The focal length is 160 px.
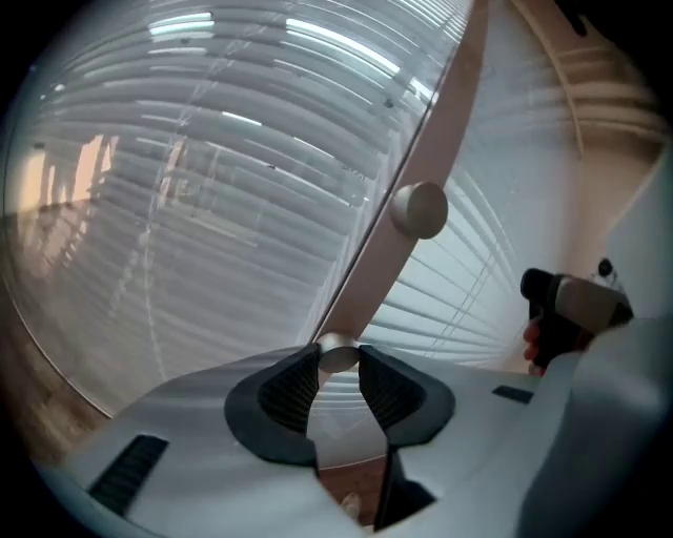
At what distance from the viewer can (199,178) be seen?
103 mm

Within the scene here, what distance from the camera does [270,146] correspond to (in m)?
0.095

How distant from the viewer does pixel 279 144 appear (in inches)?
3.77
